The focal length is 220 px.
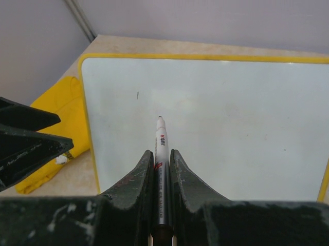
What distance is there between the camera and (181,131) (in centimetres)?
30.4

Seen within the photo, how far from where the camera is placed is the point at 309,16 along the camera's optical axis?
493 millimetres

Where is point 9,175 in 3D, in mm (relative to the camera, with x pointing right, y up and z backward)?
(-162, -56, -233)

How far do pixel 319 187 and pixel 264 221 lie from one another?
28.4cm

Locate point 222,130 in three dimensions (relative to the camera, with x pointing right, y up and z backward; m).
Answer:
(0.073, -0.009, -0.280)

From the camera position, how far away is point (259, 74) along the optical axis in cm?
24.1

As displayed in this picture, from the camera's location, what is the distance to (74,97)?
22.40 inches

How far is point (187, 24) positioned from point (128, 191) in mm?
663

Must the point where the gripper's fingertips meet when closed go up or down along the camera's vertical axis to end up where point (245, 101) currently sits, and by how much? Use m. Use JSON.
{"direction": "up", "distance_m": 0.046}

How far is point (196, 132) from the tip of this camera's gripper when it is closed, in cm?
15.3

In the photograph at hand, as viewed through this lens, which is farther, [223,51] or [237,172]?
[223,51]

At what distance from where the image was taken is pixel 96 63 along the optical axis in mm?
323

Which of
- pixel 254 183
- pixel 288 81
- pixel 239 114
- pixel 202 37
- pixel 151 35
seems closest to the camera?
pixel 288 81

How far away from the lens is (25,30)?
26.92 inches

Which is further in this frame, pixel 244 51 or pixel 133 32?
pixel 133 32

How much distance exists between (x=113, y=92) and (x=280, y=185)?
25.8cm

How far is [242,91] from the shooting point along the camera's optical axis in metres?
0.254

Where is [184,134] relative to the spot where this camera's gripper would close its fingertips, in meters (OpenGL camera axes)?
(0.028, 0.005, -0.156)

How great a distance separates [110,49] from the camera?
0.783 meters

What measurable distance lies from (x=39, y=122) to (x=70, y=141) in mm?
93

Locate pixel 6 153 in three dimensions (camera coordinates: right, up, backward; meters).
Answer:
(-0.160, -0.031, -0.227)

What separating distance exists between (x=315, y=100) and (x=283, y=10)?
38.8 cm

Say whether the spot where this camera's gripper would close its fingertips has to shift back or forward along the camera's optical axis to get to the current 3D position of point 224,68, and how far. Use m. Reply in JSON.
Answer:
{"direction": "forward", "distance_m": 0.105}

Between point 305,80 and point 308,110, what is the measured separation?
0.107ft

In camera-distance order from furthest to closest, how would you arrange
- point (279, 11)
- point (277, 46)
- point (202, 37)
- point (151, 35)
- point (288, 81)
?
1. point (151, 35)
2. point (202, 37)
3. point (277, 46)
4. point (279, 11)
5. point (288, 81)

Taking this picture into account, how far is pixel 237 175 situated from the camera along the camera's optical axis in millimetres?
292

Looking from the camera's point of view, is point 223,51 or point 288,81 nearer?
point 288,81
